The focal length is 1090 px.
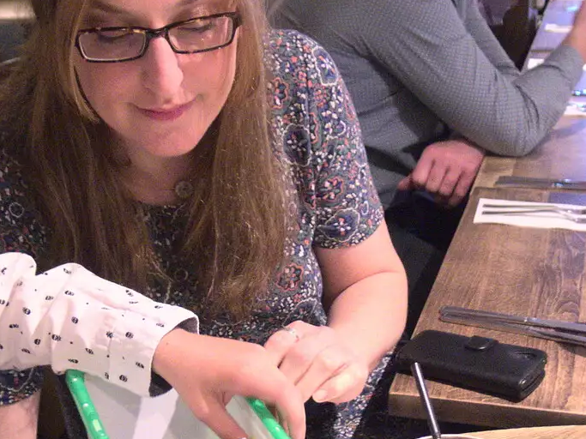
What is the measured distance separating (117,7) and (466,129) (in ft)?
4.36

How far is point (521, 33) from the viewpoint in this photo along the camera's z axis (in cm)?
465

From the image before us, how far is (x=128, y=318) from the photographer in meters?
1.06

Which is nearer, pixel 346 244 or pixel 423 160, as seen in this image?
pixel 346 244

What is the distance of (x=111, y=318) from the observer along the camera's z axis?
1059 mm

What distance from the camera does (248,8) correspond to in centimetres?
139

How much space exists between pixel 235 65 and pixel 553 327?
56cm

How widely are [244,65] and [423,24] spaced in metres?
1.15

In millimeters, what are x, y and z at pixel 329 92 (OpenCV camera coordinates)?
(54, -192, 1648)

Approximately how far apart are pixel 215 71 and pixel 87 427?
579mm

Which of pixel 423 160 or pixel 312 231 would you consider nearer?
pixel 312 231

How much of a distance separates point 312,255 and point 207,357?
675 millimetres

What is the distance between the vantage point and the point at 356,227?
1684 mm

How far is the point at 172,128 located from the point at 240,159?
131 mm

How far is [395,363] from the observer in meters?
1.76

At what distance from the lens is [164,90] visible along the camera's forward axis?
1.32 meters

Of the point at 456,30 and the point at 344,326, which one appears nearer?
the point at 344,326

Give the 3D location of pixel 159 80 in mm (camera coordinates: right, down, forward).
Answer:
(-161, -168, 1321)

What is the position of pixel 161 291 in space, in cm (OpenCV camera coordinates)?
(-19, 10, 154)

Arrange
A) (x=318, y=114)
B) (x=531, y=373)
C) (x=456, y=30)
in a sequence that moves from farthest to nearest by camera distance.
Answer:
1. (x=456, y=30)
2. (x=318, y=114)
3. (x=531, y=373)

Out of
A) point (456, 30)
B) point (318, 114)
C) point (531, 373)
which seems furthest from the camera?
point (456, 30)

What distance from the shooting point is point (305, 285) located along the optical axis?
161 centimetres

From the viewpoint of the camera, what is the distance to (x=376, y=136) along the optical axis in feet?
8.71
